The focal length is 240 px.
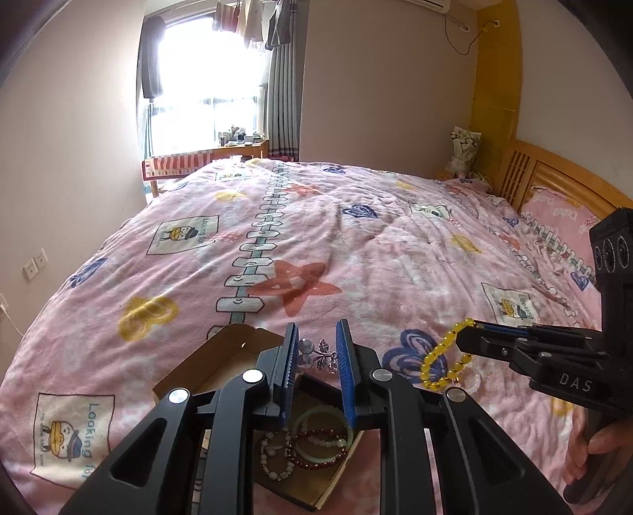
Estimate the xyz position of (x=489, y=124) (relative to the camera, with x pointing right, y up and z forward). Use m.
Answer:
(1.427, 1.202, 1.316)

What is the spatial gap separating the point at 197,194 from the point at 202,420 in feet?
2.960

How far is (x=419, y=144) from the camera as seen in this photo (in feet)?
5.584

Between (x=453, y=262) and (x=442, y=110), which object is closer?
(x=453, y=262)

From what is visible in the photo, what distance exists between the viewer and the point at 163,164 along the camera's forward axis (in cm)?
168.1

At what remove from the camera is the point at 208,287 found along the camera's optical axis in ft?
1.412

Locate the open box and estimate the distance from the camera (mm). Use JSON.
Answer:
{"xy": [222, 357], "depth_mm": 303}

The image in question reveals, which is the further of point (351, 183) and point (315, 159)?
point (315, 159)

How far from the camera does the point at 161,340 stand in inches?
12.47

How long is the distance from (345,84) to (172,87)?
198.3 cm

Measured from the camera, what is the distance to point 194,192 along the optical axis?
2.666 feet

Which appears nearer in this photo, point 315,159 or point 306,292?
point 306,292

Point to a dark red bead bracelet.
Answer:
(317,460)

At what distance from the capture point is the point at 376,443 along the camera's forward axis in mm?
243

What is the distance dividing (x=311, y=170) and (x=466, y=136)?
1.408 m

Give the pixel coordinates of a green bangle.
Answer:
(321,422)

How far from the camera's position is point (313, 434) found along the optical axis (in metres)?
0.244

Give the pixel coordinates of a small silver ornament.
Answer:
(319, 353)

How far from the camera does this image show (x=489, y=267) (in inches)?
23.33

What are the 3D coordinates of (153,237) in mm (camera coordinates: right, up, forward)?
(-438, 97, 551)

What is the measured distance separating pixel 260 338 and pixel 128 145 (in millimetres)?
1970
